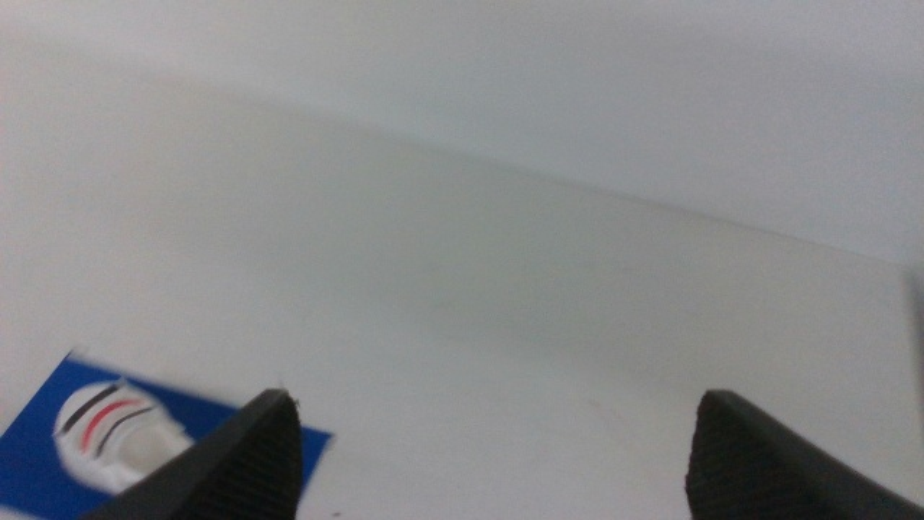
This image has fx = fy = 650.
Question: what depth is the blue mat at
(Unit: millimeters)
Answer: 405 mm

